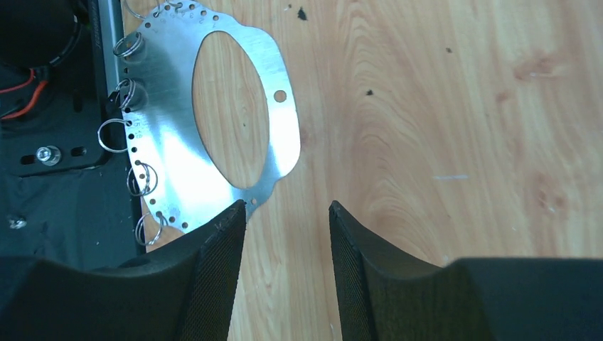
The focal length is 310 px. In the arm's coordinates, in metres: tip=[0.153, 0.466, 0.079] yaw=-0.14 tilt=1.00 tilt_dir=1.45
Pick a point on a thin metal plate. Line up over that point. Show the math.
Thin metal plate: pixel (193, 193)
Where the gripper would land: (291, 209)
Gap right in the image ≈ -0.067 m
Gap up in the image ≈ 0.010 m
Image right, in the arm's axes = (cos(yaw), sin(yaw)) = (cos(-0.14), sin(-0.14)) = (0.990, -0.140)
Image up, in the arm's axes = (-sin(yaw), cos(yaw)) = (0.140, 0.990)
Move = gap right × image right + gap up × image up = -0.067 × (0.990, -0.140) + 0.010 × (0.140, 0.990) = (-0.065, 0.019) m
Goal = tip + move = (0.153, 0.466) + (-0.065, 0.019) = (0.088, 0.485) m
Length of the move = √((-0.065)² + 0.019²) = 0.068 m
Lined up already (within 0.02 m)? 0.068 ≥ 0.02, so no
